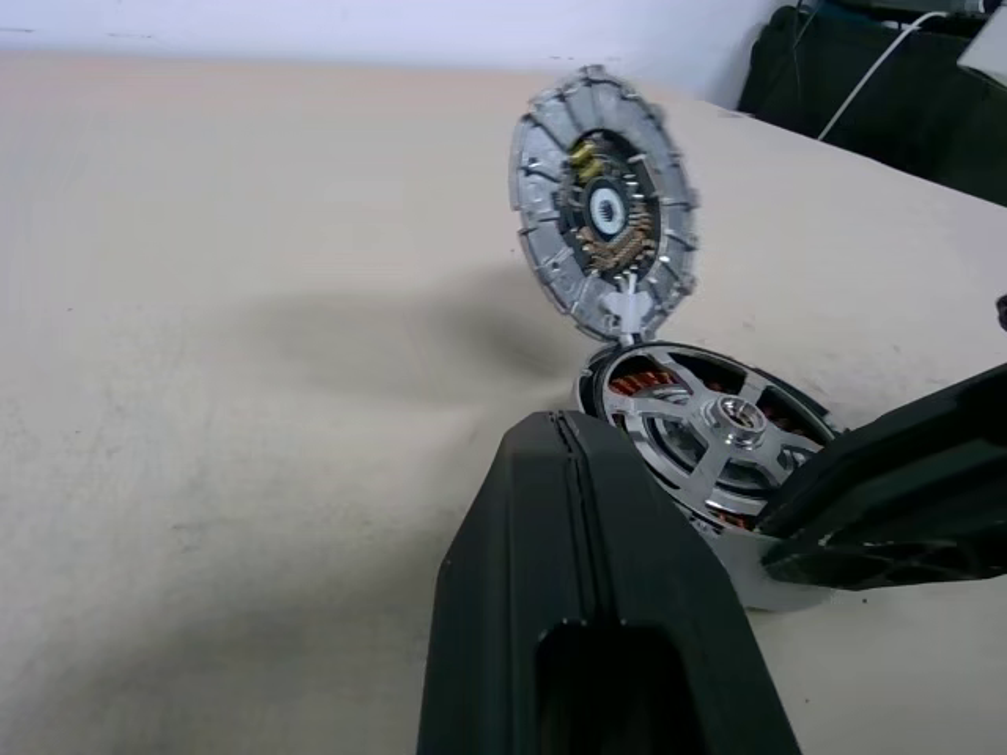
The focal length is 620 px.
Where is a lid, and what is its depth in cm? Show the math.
Position in the image: (603, 197)
Edge pixels: (554, 88), (654, 331)
Size in pixels = √((654 - 554)² + (331 - 88)²) = 263 px
Real size ≈ 8.3 cm
Distance from the camera = focal length · real size / size in pixels = 620 · 8.3 / 263 = 19.6 cm
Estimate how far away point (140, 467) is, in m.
0.170
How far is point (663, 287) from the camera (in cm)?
20.7
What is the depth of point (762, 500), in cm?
15.3
